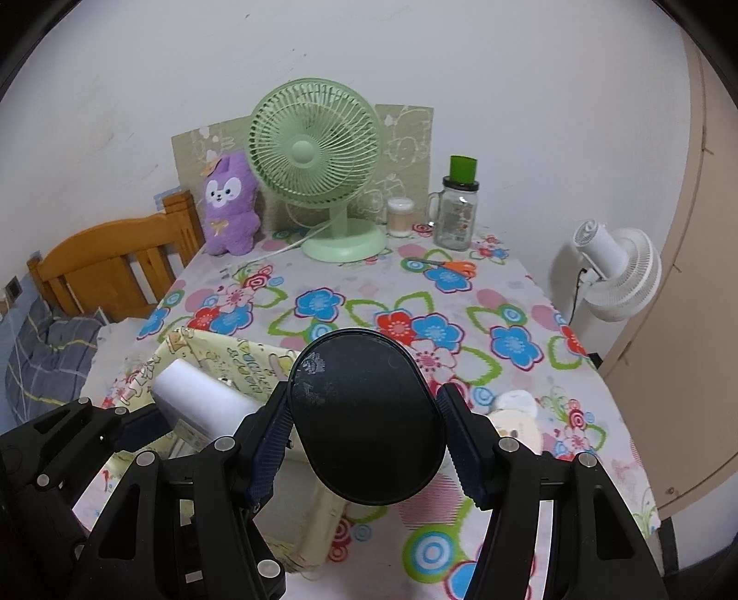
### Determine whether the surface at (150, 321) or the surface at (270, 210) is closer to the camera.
the surface at (150, 321)

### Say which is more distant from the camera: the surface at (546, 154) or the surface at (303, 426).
the surface at (546, 154)

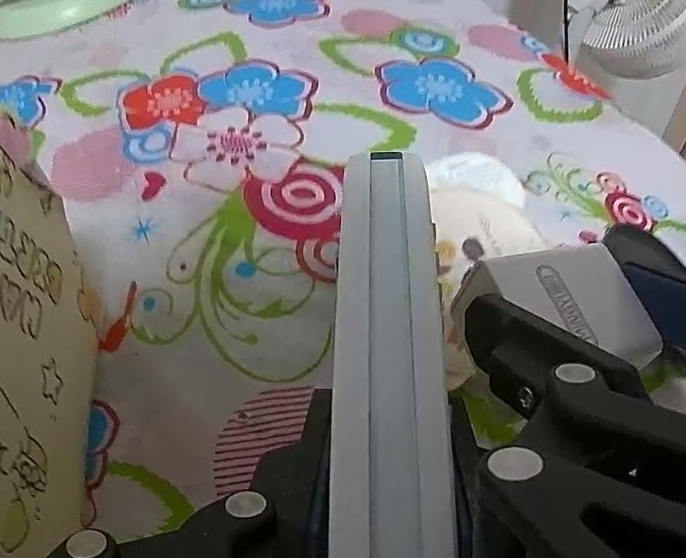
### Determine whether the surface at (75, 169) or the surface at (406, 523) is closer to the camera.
the surface at (406, 523)

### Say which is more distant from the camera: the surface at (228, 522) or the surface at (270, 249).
the surface at (270, 249)

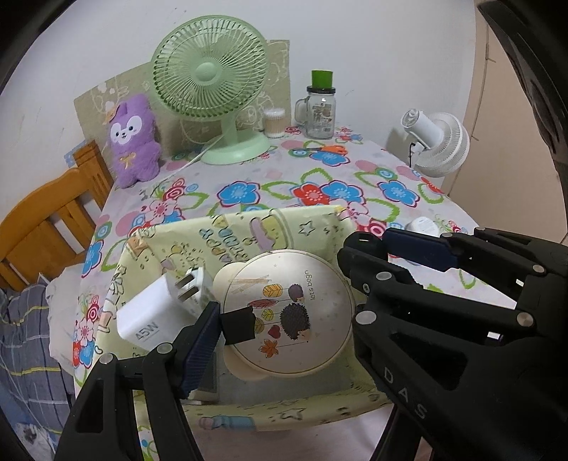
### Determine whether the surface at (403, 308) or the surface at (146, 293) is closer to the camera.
the surface at (403, 308)

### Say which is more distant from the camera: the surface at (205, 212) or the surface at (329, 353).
the surface at (205, 212)

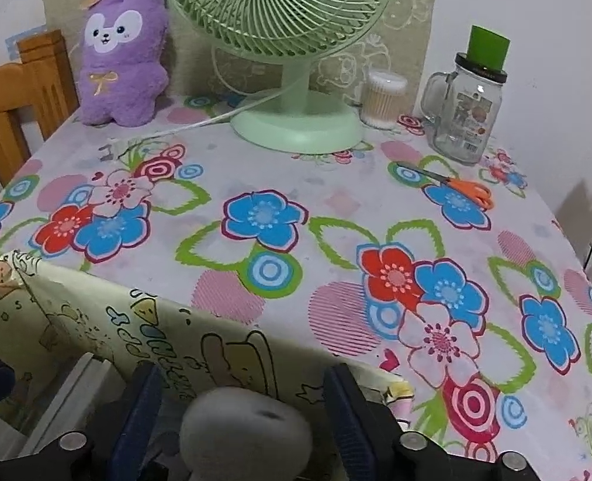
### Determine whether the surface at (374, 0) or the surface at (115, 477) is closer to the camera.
the surface at (115, 477)

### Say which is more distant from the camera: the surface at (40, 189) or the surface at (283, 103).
the surface at (283, 103)

